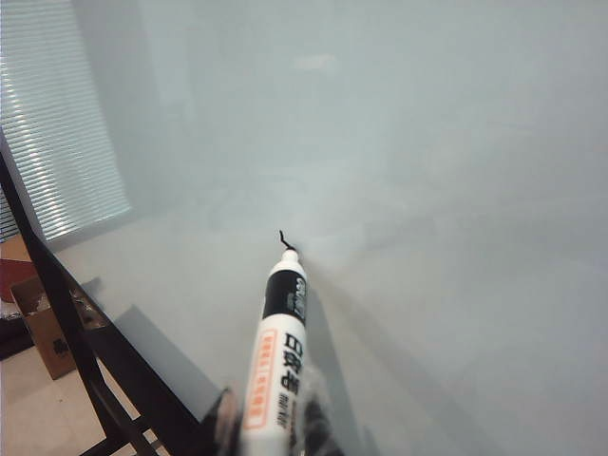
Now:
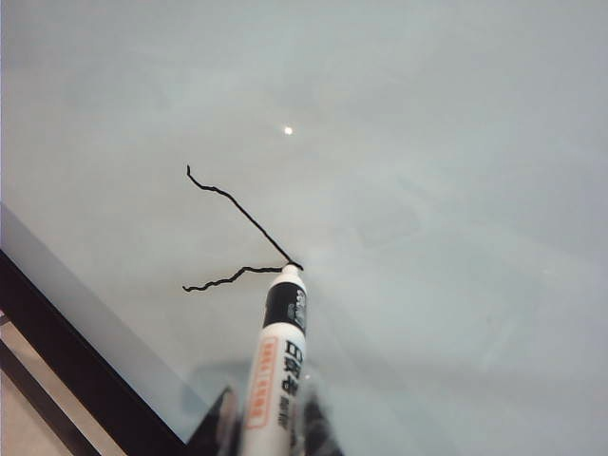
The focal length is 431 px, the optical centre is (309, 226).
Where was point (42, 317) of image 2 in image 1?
[183, 428]
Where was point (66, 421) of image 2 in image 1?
out of view
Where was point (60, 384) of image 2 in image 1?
out of view
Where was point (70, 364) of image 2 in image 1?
out of view
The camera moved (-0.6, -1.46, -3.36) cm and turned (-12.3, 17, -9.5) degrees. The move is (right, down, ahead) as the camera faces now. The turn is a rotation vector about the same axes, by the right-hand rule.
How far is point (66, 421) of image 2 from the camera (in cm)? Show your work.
In image 1: out of view, so can't triangulate
Estimated depth: about 37.9 cm
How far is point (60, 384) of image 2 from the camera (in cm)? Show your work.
In image 1: out of view, so can't triangulate
Estimated depth: about 39.3 cm
